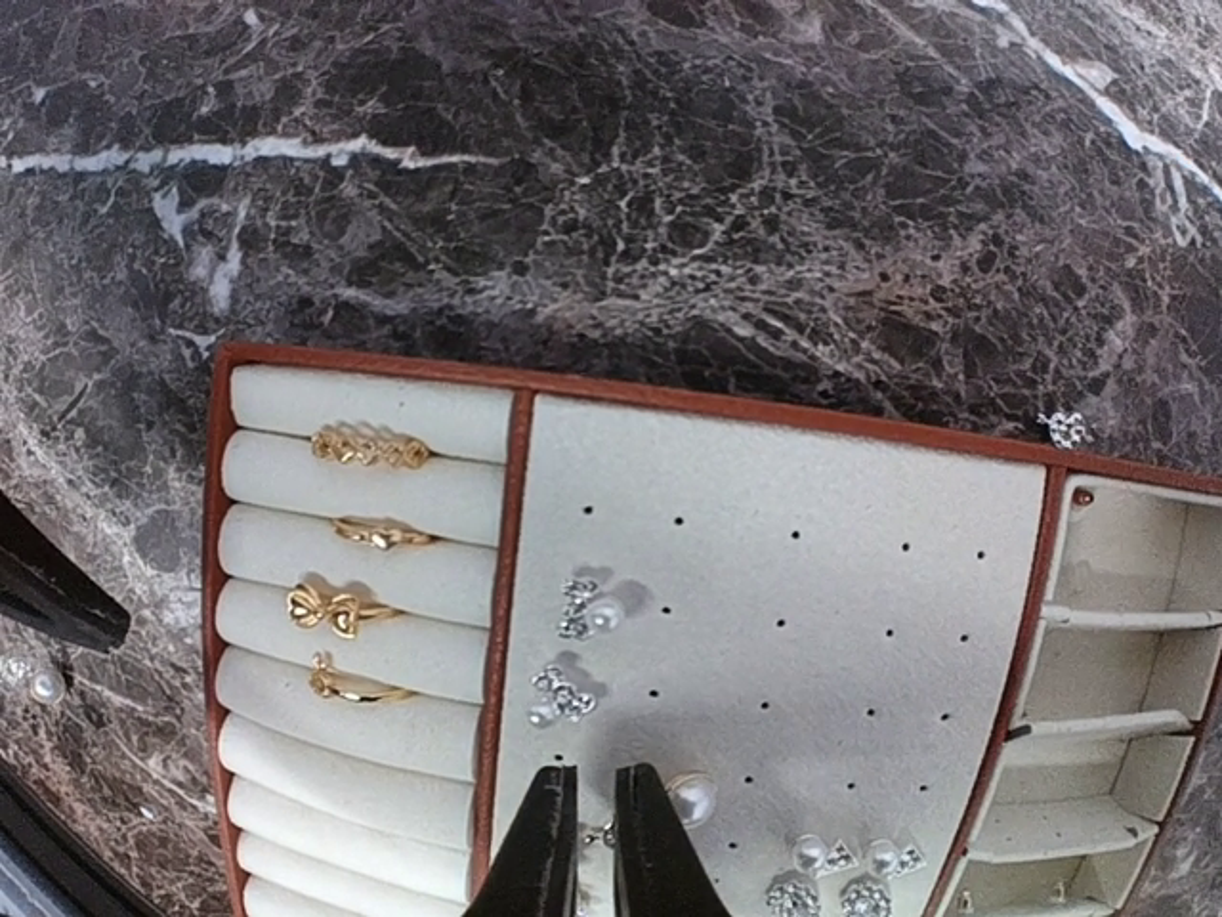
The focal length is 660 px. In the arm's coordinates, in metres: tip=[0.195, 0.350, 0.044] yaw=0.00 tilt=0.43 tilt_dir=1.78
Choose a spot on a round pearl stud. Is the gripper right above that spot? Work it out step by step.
Round pearl stud: at (694, 791)
Where the gripper would land: (600, 765)
Gap right in the image ≈ 0.016 m
Gap up in the image ≈ -0.004 m
Image right, in the arm's axes = (cos(yaw), sin(yaw)) = (cos(0.00), sin(0.00)) = (1.000, 0.000)
Image up, in the arm's axes = (-sin(yaw), cos(yaw)) = (0.000, 1.000)
Move = gap right × image right + gap up × image up = 0.016 × (1.000, 0.000) + (-0.004) × (0.000, 1.000) = (0.016, -0.004) m
New position = tip + move = (0.195, 0.350) + (0.016, -0.004) = (0.211, 0.346) m
Distance to move = √(0.016² + (-0.004)²) = 0.016 m
Lined up (within 0.02 m)? 0.016 < 0.02, so yes
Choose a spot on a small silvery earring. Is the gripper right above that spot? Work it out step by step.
Small silvery earring: at (592, 612)
Where the gripper would land: (600, 765)
Gap right in the image ≈ -0.001 m
Gap up in the image ≈ 0.028 m
Image right, in the arm's axes = (cos(yaw), sin(yaw)) = (cos(0.00), sin(0.00)) = (1.000, 0.000)
Image up, in the arm's axes = (-sin(yaw), cos(yaw)) = (0.000, 1.000)
Move = gap right × image right + gap up × image up = -0.001 × (1.000, 0.000) + 0.028 × (0.000, 1.000) = (-0.001, 0.028) m
New position = tip + move = (0.195, 0.350) + (-0.001, 0.028) = (0.194, 0.378) m
Distance to move = √((-0.001)² + 0.028²) = 0.028 m
Lined up (within 0.02 m)? 0.028 ≥ 0.02, so no
